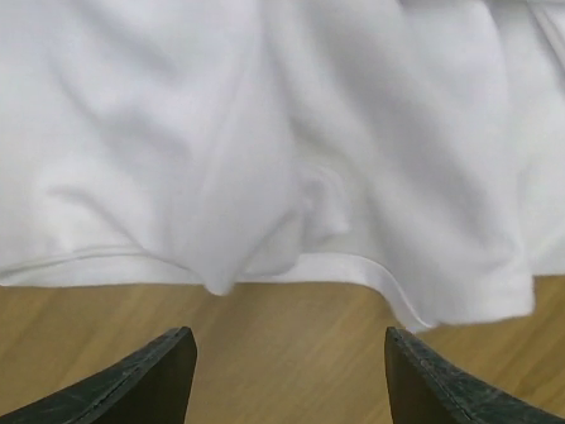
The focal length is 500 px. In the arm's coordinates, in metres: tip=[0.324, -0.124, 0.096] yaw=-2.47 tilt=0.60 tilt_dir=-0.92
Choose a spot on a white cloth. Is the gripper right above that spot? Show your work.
White cloth: pixel (435, 139)
Where the gripper would land: (293, 267)
Gap right in the image ≈ 0.055 m
Gap up in the image ≈ 0.057 m
Image right, in the arm's axes = (cos(yaw), sin(yaw)) = (cos(-2.47), sin(-2.47)) = (-0.783, -0.622)
Image up, in the arm's axes = (-sin(yaw), cos(yaw)) = (0.622, -0.783)
Move = gap right * image right + gap up * image up = 0.055 * (-0.783, -0.622) + 0.057 * (0.622, -0.783) = (-0.008, -0.079) m
Target = tip + move = (0.324, -0.124) + (-0.008, -0.079) = (0.316, -0.203) m
Distance to move = sqrt((-0.008)^2 + (-0.079)^2) = 0.079 m
Lined up (within 0.02 m)? 0.079 >= 0.02, so no
